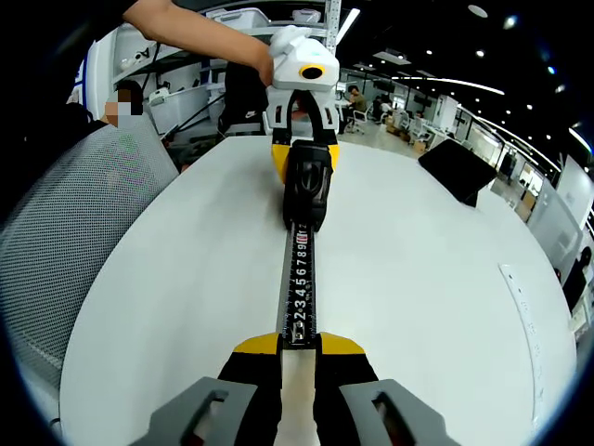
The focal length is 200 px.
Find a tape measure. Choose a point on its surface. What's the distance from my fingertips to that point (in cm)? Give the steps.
Where the fingertips would meet: pixel (304, 326), depth ≈ 12.5 cm
Tape measure: pixel (300, 332), depth ≈ 12.0 cm
Ahead = object depth − fingertip depth = 12.0 − 12.5 = -0.5 cm
Right of the fingertips ≈ -0.3 cm
Down from the fingertips ≈ 0.2 cm
Total distance = √(ahead² + right² + down²) = √((-0.5)² + (-0.3)² + 0.2²) = 0.6 cm
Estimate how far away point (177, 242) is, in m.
0.192
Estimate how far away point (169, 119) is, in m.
0.863
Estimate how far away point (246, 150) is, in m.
0.425
